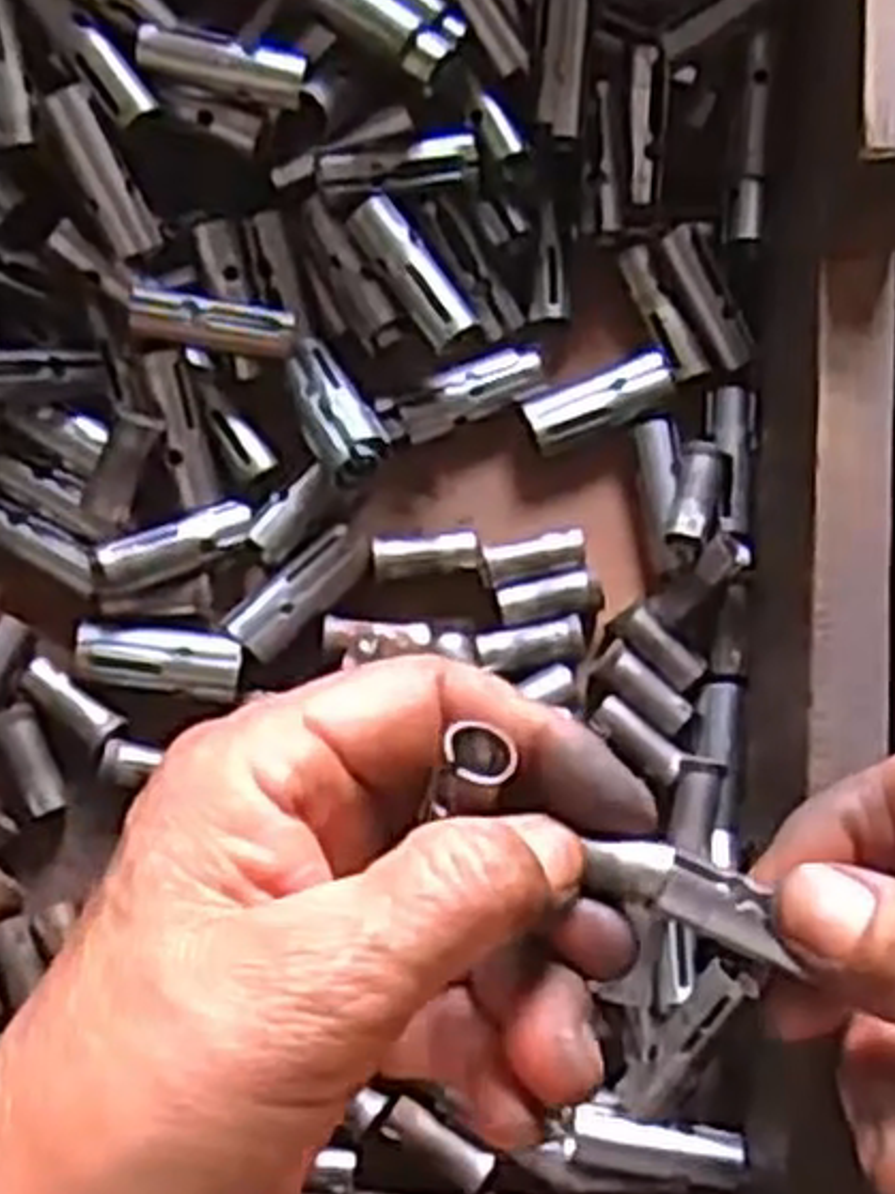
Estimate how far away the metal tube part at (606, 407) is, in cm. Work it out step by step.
Opposite edges: (528, 431), (673, 372)
True size ≈ 3.8 cm
Size in the image = √((673 − 528)² + (431 − 372)²) = 157 px
Focal length ≈ 1460 px
Depth = focal length × true size ÷ size in the image = 1460 × 3.8 ÷ 157 = 35.3 cm
